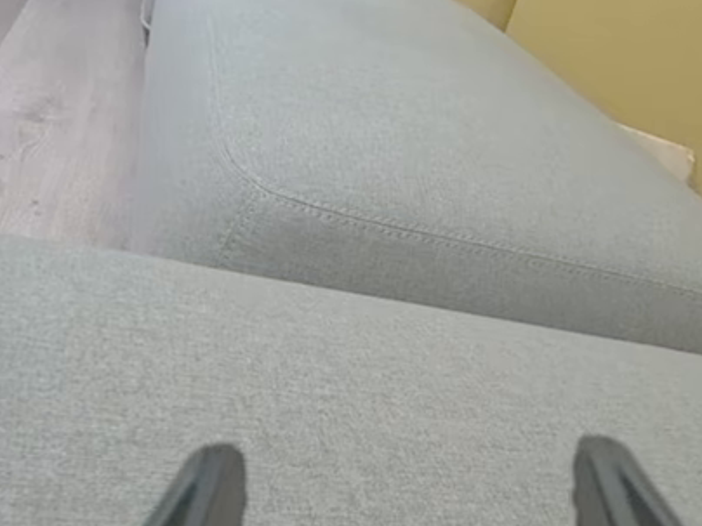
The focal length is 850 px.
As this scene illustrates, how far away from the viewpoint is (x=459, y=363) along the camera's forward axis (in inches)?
14.09

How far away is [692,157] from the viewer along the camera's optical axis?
1024 millimetres

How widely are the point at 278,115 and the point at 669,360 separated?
371 millimetres

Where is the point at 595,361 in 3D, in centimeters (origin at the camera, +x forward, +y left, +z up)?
(40.4, -11.9, -4.8)

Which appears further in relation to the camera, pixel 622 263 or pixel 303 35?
pixel 303 35

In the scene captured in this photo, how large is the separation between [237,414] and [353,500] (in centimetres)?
5.0

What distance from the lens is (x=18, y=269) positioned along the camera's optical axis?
13.26 inches

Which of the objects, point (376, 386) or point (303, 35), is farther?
point (303, 35)

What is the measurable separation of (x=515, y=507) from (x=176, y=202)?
0.453 m

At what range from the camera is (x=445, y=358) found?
1.174 ft

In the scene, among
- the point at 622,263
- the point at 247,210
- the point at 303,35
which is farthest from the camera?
the point at 303,35

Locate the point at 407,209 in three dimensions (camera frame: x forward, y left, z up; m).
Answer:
(0.621, -0.041, 0.038)

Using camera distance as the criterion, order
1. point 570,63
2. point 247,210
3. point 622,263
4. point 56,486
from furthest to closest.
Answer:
point 570,63, point 622,263, point 247,210, point 56,486

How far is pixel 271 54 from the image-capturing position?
0.826 meters

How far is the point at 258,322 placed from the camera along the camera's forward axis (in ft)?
1.128

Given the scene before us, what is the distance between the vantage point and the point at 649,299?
2.184 ft

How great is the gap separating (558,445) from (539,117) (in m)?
0.629

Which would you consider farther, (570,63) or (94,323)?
(570,63)

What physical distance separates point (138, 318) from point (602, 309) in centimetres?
43.1

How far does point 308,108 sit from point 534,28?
3.134 feet

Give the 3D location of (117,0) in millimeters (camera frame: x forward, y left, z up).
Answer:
(2339, 596, 666)

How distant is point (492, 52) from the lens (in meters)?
1.162

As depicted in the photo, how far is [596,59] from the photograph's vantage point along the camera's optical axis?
1.312 meters
